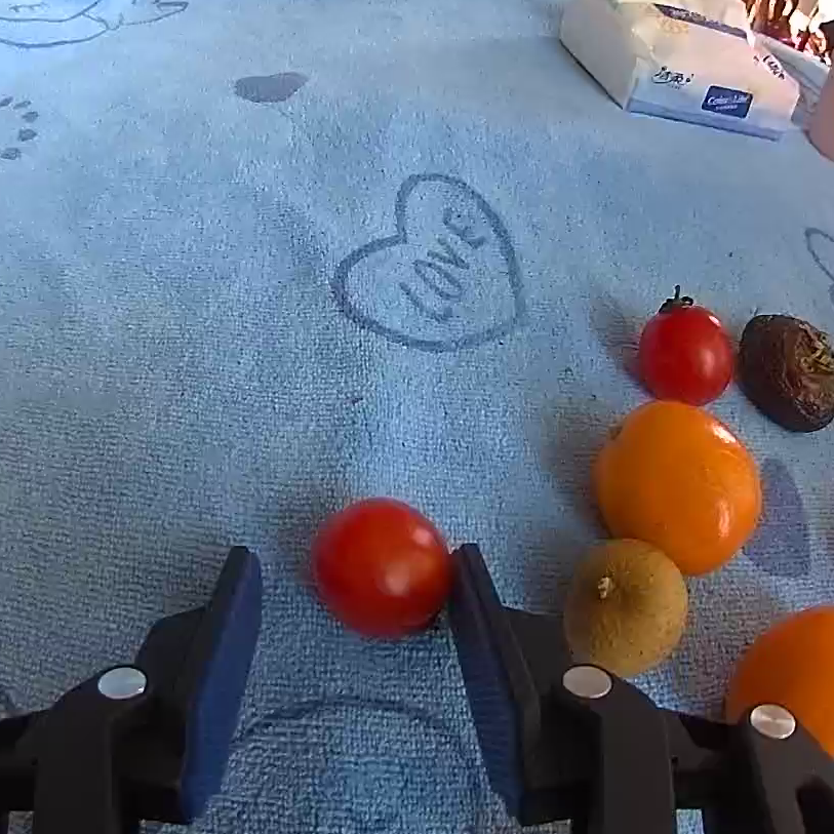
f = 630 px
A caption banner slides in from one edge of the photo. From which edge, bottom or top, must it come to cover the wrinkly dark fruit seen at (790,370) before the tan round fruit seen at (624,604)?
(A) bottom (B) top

B

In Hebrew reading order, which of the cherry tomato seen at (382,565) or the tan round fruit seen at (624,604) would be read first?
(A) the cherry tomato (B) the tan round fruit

B

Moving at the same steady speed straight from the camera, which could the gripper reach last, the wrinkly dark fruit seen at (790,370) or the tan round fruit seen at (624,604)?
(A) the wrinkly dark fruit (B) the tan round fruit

A

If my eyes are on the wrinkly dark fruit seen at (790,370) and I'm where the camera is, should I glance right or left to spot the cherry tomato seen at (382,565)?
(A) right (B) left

B

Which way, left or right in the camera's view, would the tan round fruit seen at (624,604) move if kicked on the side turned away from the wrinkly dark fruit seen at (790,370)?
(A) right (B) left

A

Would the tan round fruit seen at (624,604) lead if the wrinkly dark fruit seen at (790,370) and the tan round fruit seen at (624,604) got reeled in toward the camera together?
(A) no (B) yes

B

